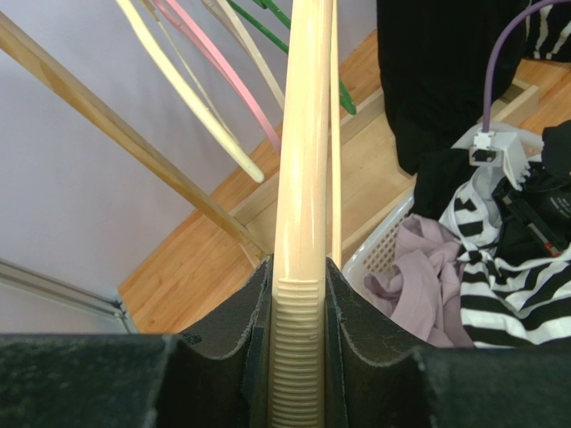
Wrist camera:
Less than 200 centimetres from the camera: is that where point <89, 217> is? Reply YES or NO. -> YES.
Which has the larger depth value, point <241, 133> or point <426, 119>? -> Point <241, 133>.
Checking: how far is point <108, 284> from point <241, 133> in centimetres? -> 45.5 centimetres.
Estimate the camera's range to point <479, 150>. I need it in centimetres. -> 43.8 centimetres.
